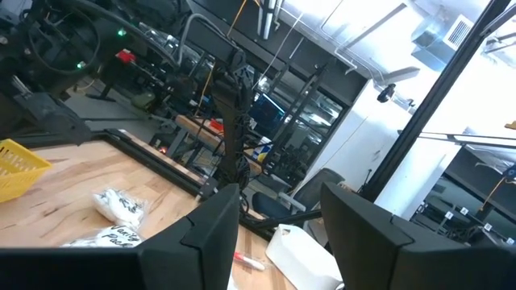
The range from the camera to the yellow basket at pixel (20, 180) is 0.328m.
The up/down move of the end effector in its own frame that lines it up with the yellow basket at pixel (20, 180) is 0.096m down.
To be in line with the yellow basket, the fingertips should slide 0.315m left.
